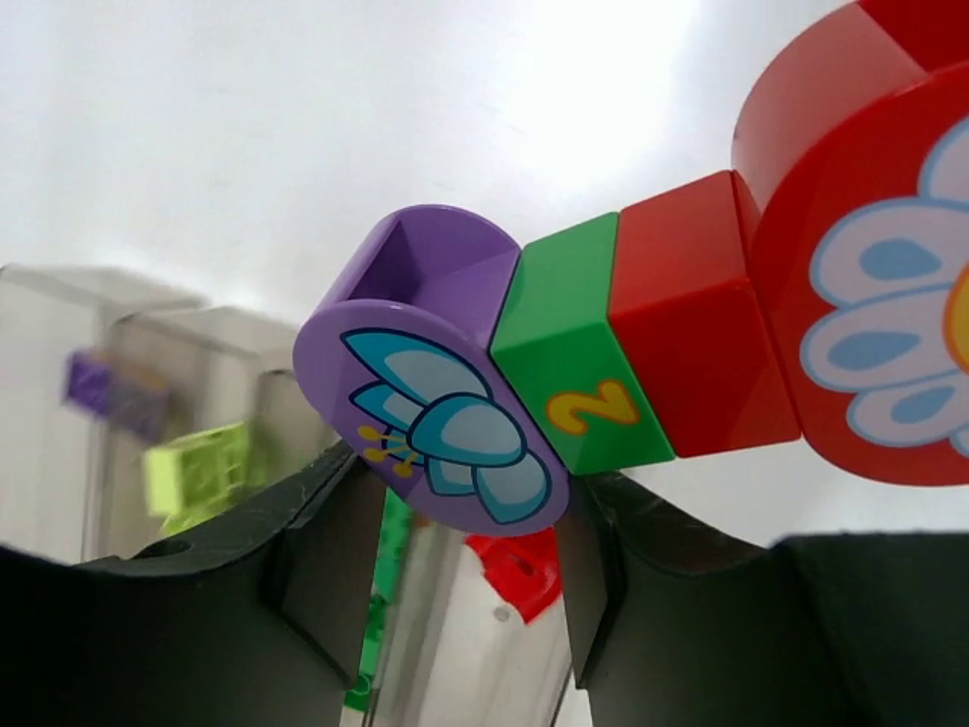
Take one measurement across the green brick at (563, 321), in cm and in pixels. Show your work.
Real span ≈ 4.2 cm
Endpoints: (544, 238), (597, 471)
Span in the image = sqrt((597 - 544)^2 + (471 - 238)^2) = 239 px
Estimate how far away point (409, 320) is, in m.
0.09
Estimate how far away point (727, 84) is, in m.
0.23
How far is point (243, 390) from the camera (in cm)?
32.2
